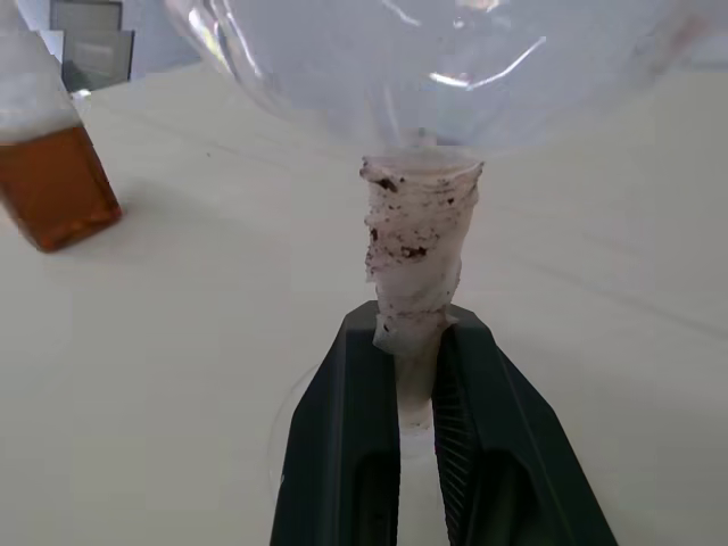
Operator: how much deeper in the frame is the surface at [33, 166] than the surface at [456, 209]
Use millimeters. A rough figure will do. Don't use digits.
Robot: One hundred eighty millimetres
Operator: distance from the surface at [33, 166] to the surface at [60, 207]? Use millimeters. A rough figure will do. Don't use digits.
Robot: Twenty-six millimetres
Operator: Which is farther out, the surface at [67, 114] or the surface at [482, 341]?
Robot: The surface at [67, 114]
